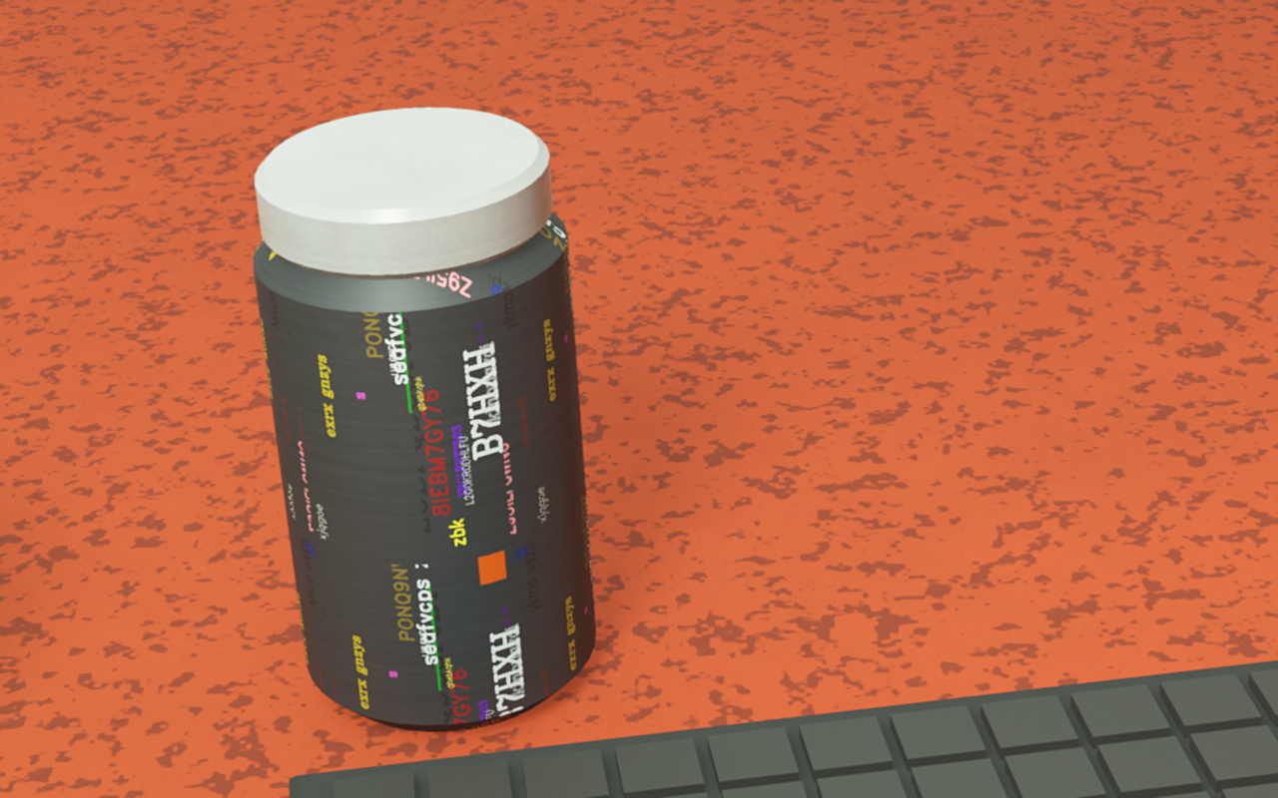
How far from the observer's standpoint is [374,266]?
0.489m

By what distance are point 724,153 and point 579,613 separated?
12.83 inches

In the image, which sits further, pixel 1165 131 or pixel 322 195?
pixel 1165 131

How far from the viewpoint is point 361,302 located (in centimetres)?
49.2

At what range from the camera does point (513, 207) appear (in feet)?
1.625

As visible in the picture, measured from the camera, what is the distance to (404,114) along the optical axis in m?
0.533

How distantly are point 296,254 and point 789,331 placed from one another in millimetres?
245

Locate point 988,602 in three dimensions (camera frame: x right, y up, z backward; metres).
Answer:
(0.081, -0.047, -0.578)

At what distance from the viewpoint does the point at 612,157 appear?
84.3 centimetres

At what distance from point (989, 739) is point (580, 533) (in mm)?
99

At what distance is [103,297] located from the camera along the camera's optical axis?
761 millimetres

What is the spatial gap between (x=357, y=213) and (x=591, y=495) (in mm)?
166

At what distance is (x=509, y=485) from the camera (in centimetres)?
51.5

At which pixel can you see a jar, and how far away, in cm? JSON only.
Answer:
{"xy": [426, 414], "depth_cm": 50.1}

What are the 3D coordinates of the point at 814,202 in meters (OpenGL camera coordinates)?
(0.056, 0.063, -0.798)

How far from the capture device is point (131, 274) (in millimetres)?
776

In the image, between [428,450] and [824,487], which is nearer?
[428,450]

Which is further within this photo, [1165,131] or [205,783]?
[1165,131]
